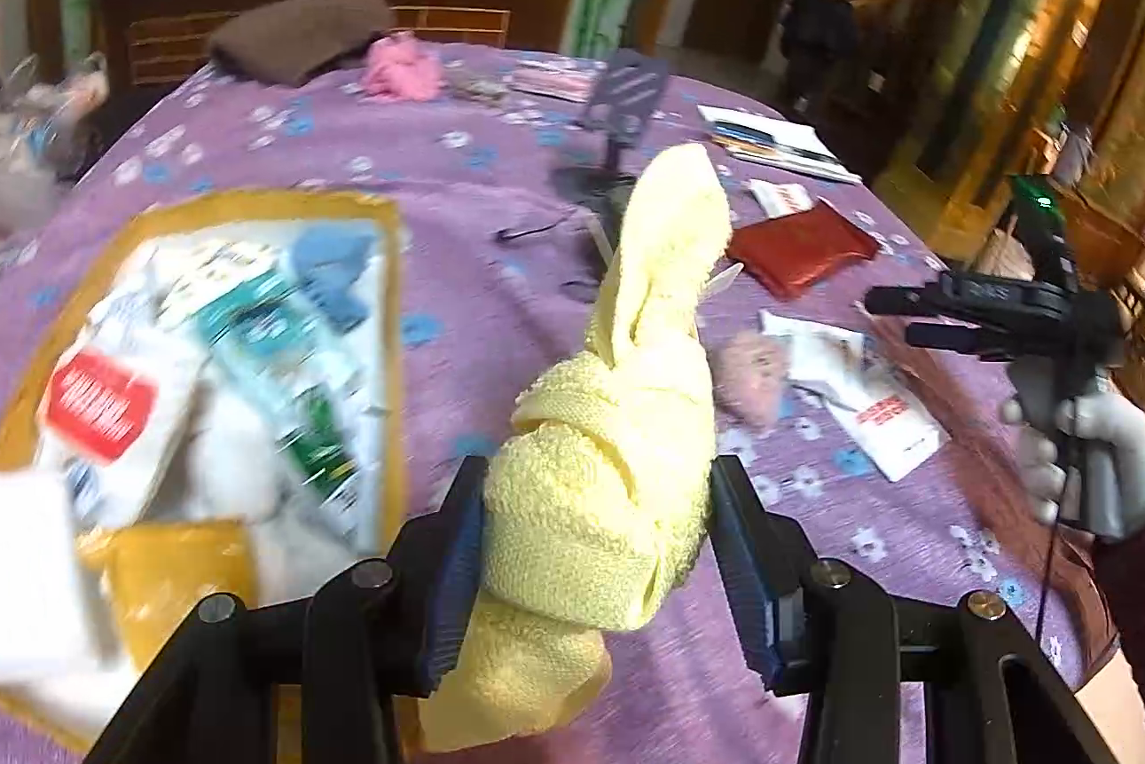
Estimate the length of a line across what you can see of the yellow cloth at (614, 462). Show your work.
Real size ≈ 4.2 cm
Endpoints: (514, 433), (707, 489)
Apparent size = √((707 − 514)² + (489 − 433)²) = 201 px
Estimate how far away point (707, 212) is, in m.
0.14
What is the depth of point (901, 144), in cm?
206.3
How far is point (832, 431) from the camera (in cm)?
31.2
